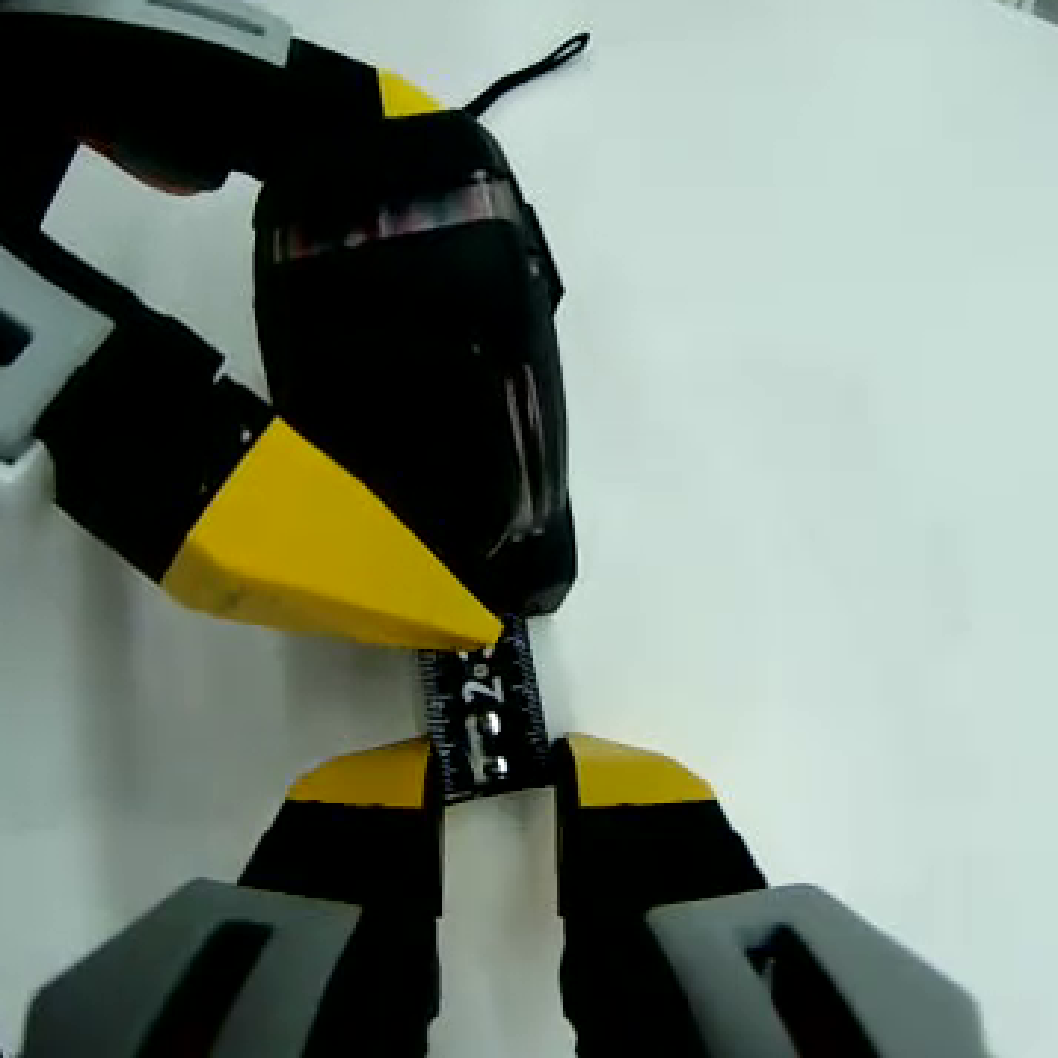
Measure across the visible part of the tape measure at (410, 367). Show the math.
Physical size: about 4.2 cm
Opposite edges: (268, 375), (558, 359)
Size in pixels = sqrt((558 - 268)^2 + (375 - 359)^2) = 290 px
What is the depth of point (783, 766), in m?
0.116
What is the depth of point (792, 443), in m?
0.153
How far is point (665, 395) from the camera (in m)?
0.161
